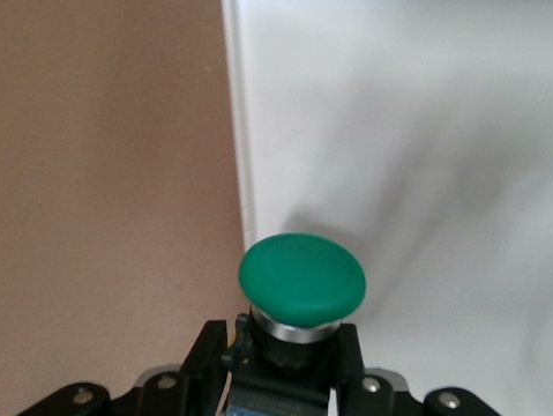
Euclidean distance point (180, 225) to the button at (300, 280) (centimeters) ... 15.8
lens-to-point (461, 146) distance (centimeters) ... 21.3
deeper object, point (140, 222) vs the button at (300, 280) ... point (140, 222)
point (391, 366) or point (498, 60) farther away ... point (391, 366)
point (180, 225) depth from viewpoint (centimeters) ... 27.6
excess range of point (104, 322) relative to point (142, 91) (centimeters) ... 7.4
